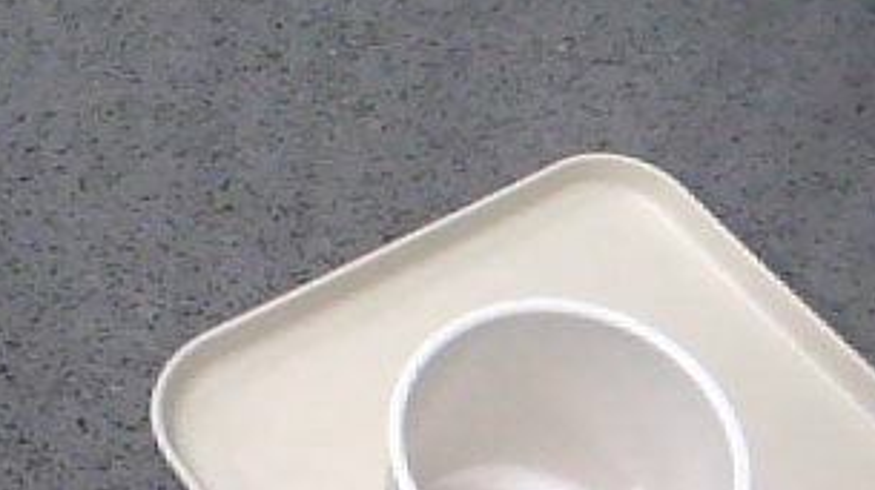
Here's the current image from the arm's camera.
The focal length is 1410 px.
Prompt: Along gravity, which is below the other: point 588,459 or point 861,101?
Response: point 861,101

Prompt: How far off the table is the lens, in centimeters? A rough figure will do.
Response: 39

